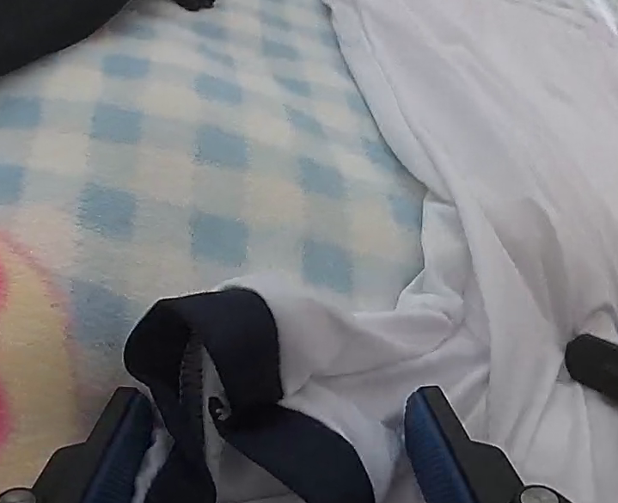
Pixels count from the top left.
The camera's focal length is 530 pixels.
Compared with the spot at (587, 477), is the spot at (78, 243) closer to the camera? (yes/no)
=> Yes.
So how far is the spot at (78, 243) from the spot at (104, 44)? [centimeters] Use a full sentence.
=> Going straight from the spot at (78, 243) to the spot at (104, 44) covers 8.4 cm.
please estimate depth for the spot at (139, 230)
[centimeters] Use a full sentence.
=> By my estimate, the spot at (139, 230) is 12.5 cm from the camera.
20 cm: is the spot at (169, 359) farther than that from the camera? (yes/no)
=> No.
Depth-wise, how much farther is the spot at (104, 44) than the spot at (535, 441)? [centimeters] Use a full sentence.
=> The distance from the camera to the spot at (104, 44) exceeds that to the spot at (535, 441) by 2.5 cm.
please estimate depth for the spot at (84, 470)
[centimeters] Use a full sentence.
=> The picture puts the spot at (84, 470) at a depth of 7.8 cm.
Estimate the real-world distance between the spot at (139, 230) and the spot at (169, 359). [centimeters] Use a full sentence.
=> Measured in 3D, the distance from the spot at (139, 230) to the spot at (169, 359) is 3.7 cm.
